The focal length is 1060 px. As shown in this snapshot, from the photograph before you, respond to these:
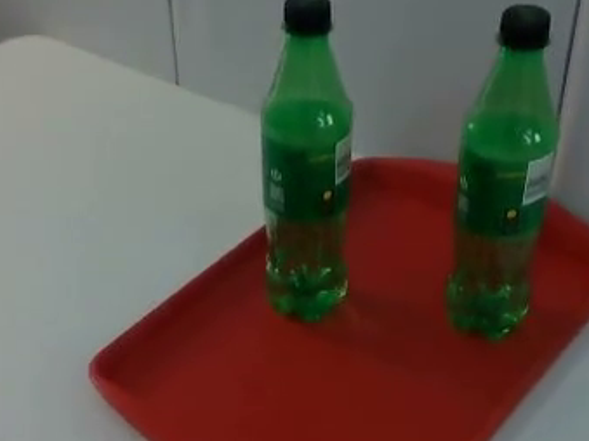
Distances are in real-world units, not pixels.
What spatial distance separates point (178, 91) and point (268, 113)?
14.81 inches

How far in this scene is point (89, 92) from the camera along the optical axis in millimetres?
1053

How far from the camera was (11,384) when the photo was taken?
0.727m

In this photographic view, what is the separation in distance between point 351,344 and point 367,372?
0.099ft

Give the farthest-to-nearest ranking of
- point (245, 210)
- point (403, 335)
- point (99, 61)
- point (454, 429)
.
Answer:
point (99, 61) > point (245, 210) > point (403, 335) > point (454, 429)

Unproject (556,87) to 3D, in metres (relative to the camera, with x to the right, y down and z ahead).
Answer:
(0.195, -0.098, 0.802)

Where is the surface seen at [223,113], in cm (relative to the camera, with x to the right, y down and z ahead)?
(-6.8, -10.2, 102.1)

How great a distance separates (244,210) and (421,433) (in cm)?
28.3

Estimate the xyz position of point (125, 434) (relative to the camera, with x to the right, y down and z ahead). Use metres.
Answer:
(-0.111, 0.141, 0.688)

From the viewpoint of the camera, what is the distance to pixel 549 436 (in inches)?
27.09

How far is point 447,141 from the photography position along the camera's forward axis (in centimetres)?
89.2

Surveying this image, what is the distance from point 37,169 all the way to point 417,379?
412 millimetres

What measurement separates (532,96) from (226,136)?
0.385 m

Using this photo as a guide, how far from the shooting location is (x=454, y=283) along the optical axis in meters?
0.764

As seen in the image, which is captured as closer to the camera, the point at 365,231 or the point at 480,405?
the point at 480,405

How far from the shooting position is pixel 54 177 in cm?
93.3

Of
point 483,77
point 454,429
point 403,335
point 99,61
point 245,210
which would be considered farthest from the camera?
point 99,61

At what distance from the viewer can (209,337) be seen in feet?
2.507

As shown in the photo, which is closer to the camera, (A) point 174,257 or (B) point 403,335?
(B) point 403,335

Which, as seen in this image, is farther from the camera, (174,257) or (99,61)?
(99,61)

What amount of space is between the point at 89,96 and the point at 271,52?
20.2 centimetres

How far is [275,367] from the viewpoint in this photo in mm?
739

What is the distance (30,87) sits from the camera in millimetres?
1064
